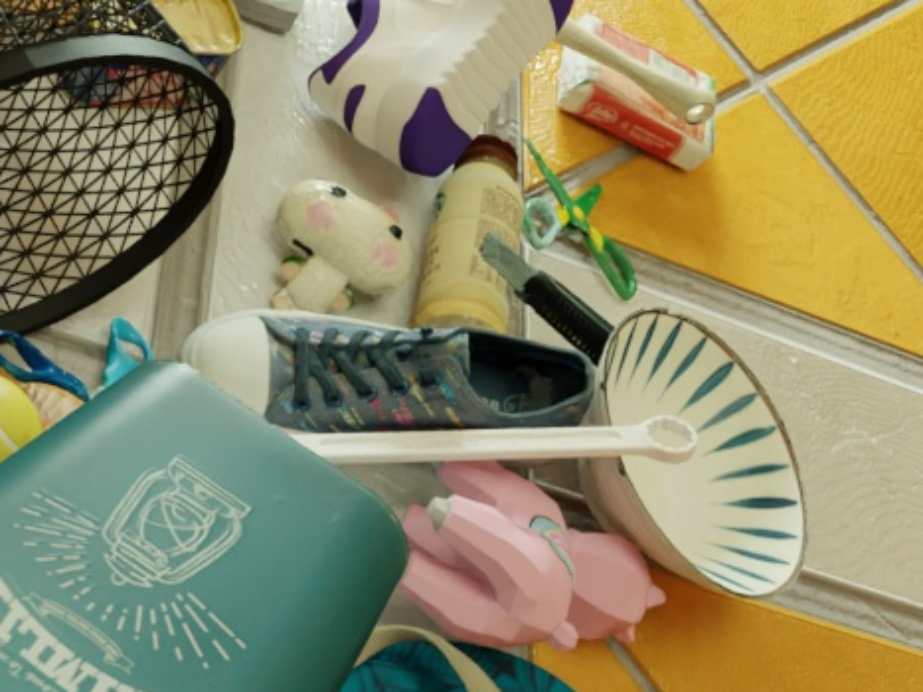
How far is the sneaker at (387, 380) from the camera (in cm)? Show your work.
Edges: (189, 364), (589, 364)
Real span across the line of sight ≈ 21.6 cm
Span in the image = 589 - 189 = 400 px
Focal length ≈ 1810 px
Distance from the camera = focal length * real span / span in the image = 1810 * 21.6 / 400 = 97.7 cm
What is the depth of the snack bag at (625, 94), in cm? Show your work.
Edges: (562, 55), (715, 132)
Real span across the line of sight ≈ 12.0 cm
Span in the image = sqrt((715 - 562)^2 + (132 - 55)^2) = 171 px
Distance from the camera = focal length * real span / span in the image = 1810 * 12.0 / 171 = 127.0 cm
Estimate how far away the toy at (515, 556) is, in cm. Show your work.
Edges: (409, 505), (630, 640)
Real span across the line of sight ≈ 13.7 cm
Span in the image = sqrt((630 - 409)^2 + (640 - 505)^2) = 259 px
Distance from the camera = focal length * real span / span in the image = 1810 * 13.7 / 259 = 95.7 cm
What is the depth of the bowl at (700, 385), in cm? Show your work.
Edges: (690, 318), (692, 582)
Real span across the line of sight ≈ 15.2 cm
Span in the image = sqrt((692 - 690)^2 + (582 - 318)^2) = 264 px
Distance from the camera = focal length * real span / span in the image = 1810 * 15.2 / 264 = 104.2 cm
